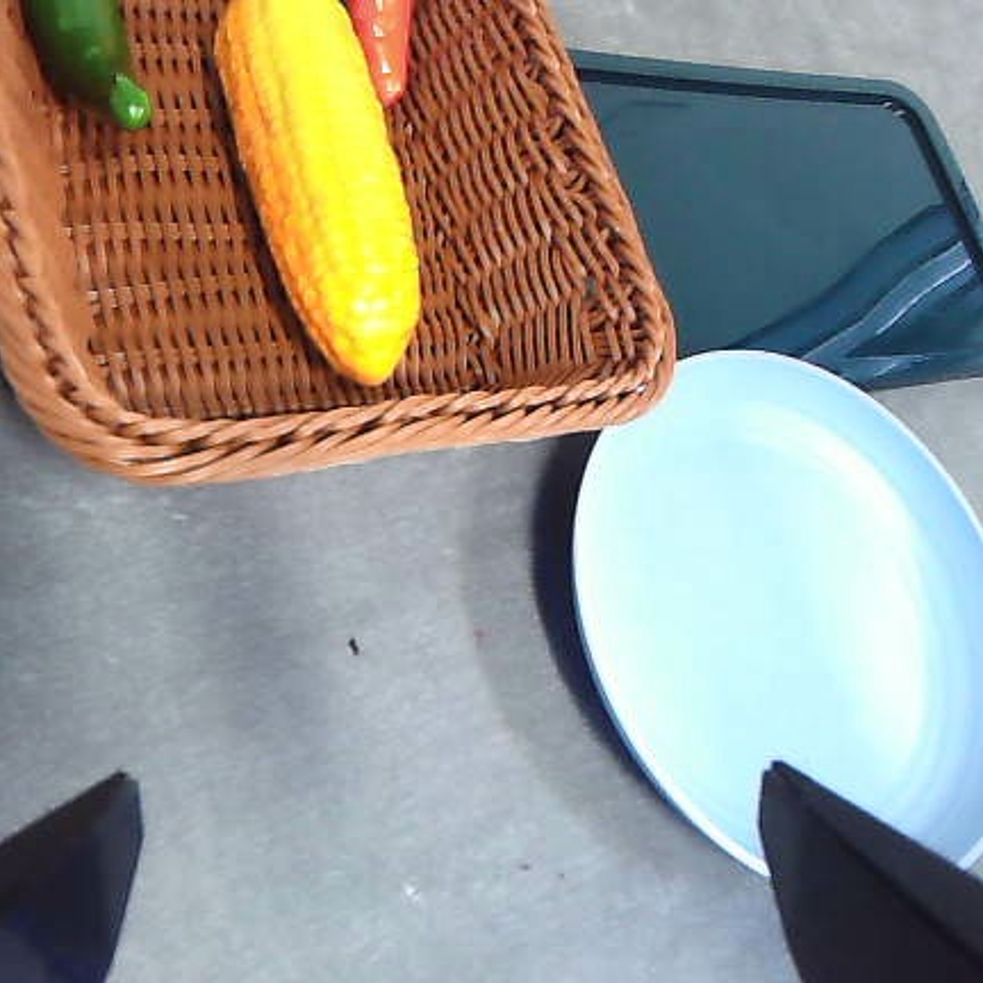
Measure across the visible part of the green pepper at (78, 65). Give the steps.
Physical span ≈ 2.6 cm
Edge pixels: (49, 75), (131, 49)
Apparent span = √((131 - 49)² + (75 - 49)²) = 86 px
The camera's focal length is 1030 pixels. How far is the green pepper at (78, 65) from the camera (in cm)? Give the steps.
Distance = focal length × physical span / apparent span = 1030 × 2.6 / 86 = 31.1 cm
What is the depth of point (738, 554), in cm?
39.4
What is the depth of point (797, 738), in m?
0.374
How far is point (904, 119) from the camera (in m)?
0.547
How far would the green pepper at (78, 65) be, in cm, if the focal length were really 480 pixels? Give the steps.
Distance = focal length × physical span / apparent span = 480 × 2.6 / 86 = 14.5 cm
